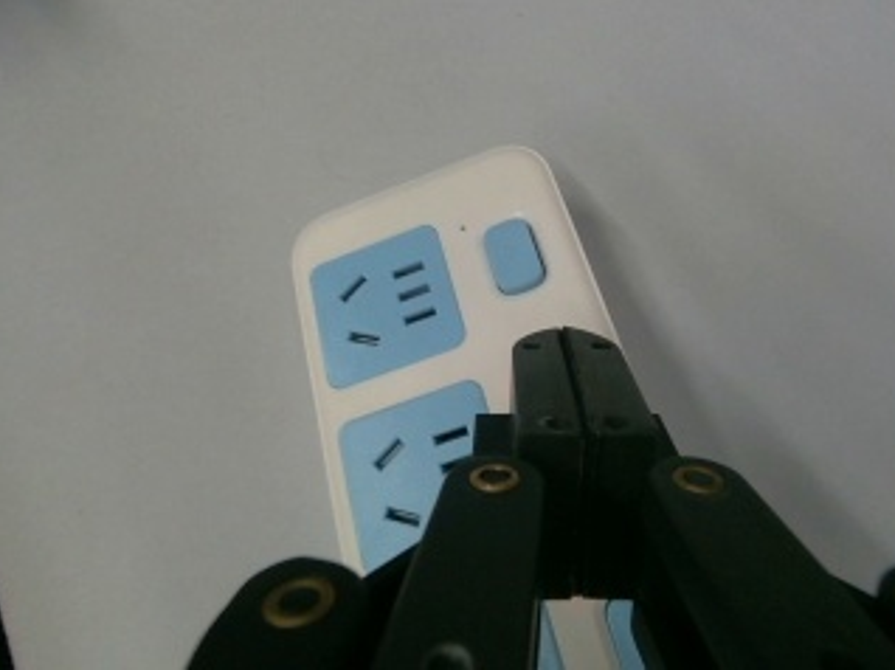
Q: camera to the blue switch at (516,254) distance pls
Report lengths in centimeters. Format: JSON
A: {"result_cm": 14.1}
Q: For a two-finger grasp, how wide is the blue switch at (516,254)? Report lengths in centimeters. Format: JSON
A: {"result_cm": 1.1}
